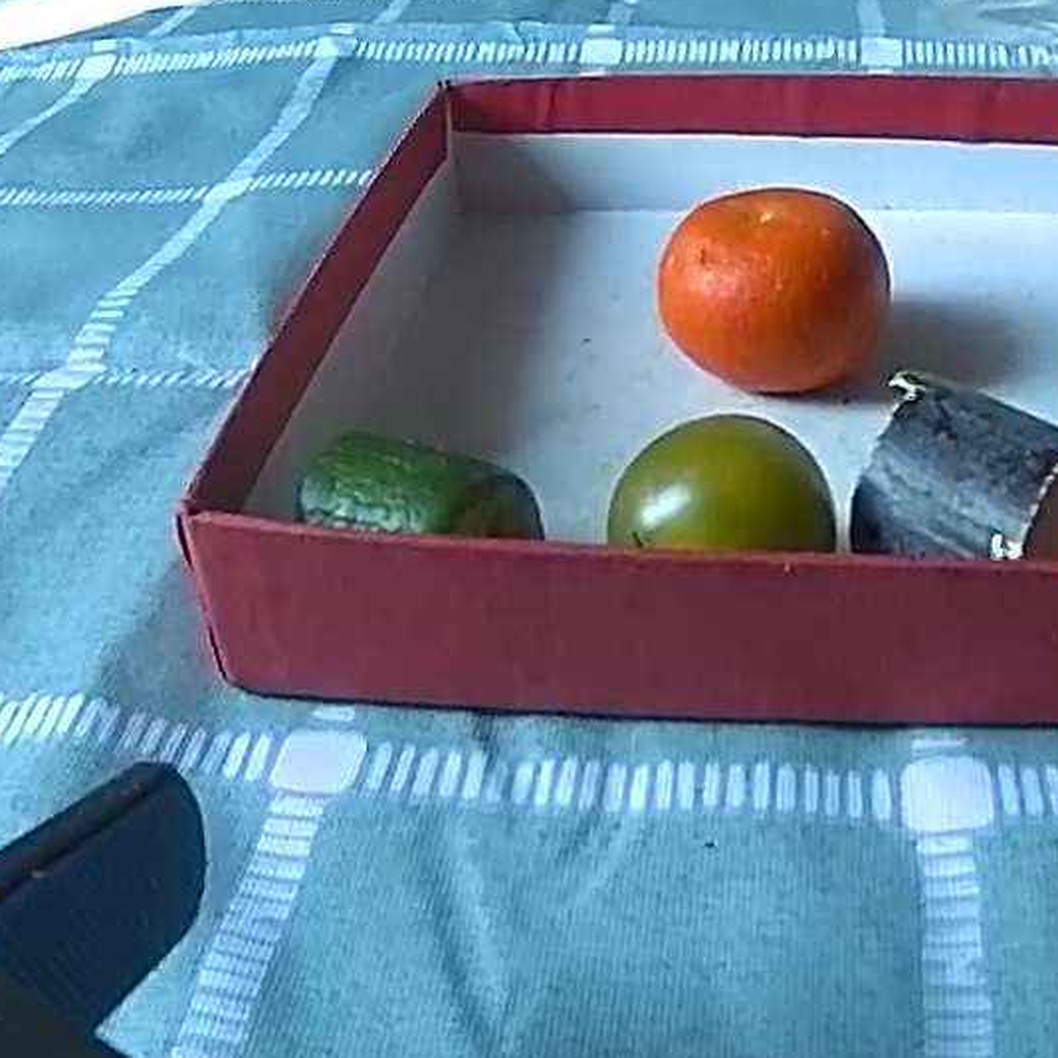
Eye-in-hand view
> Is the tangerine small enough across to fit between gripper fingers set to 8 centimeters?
yes
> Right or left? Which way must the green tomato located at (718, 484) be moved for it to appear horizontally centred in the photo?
left
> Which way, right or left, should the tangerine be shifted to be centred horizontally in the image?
left
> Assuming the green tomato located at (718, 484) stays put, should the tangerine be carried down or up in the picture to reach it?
down
